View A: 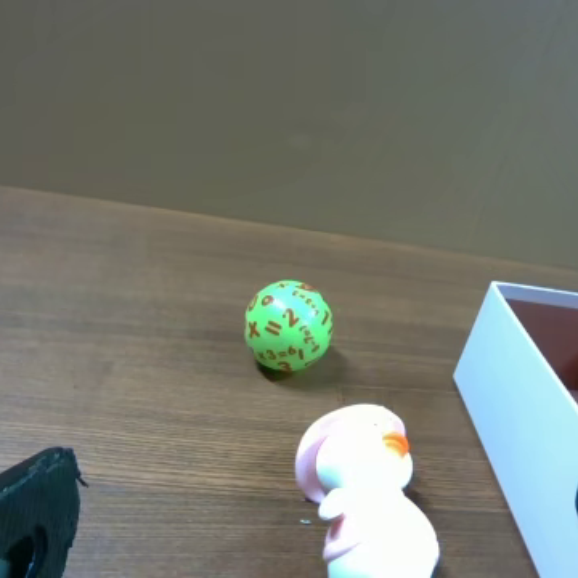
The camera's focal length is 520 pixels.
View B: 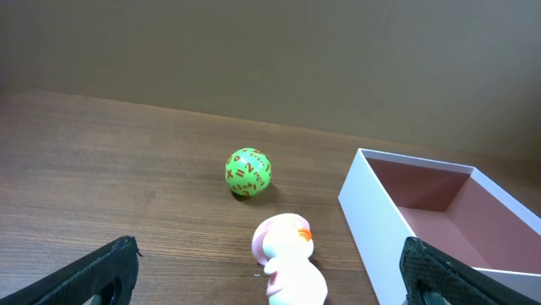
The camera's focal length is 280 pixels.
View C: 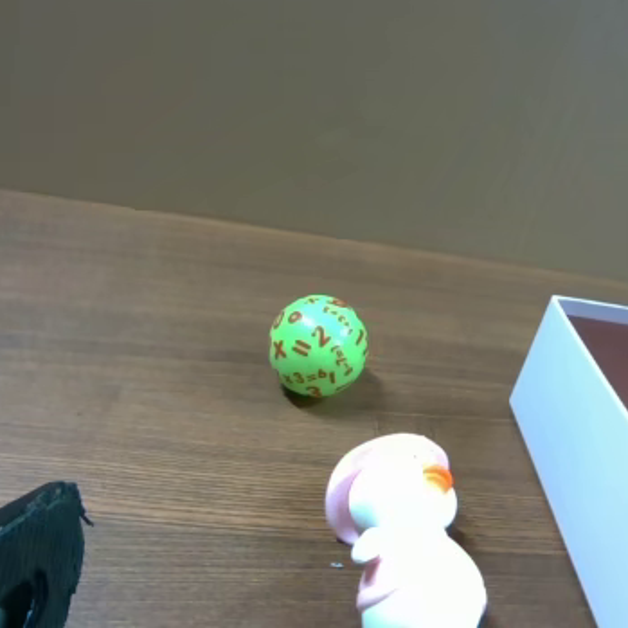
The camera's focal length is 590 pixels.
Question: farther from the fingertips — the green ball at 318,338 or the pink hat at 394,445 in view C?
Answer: the green ball

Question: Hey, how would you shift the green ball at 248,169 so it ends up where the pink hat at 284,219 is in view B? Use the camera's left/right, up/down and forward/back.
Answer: right: 0.043 m, down: 0.050 m and back: 0.059 m

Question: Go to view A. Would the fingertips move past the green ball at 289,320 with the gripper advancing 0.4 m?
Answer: yes

